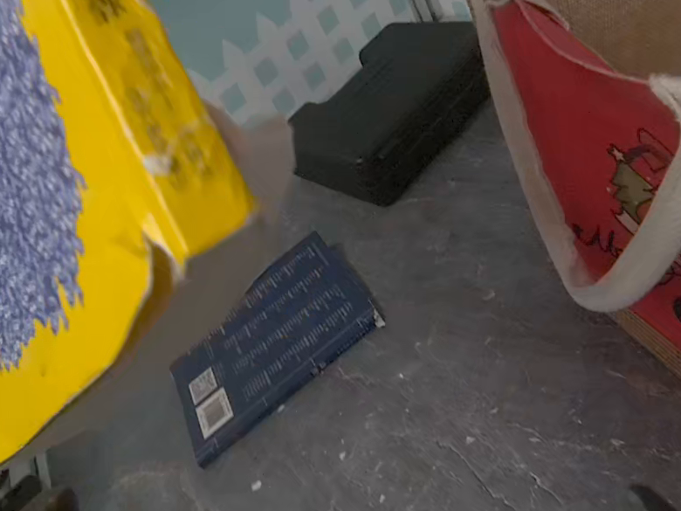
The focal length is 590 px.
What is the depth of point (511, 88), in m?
0.297
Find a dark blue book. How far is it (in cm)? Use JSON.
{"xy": [304, 316], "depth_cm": 53.2}
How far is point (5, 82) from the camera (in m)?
0.118
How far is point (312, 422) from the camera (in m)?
0.459
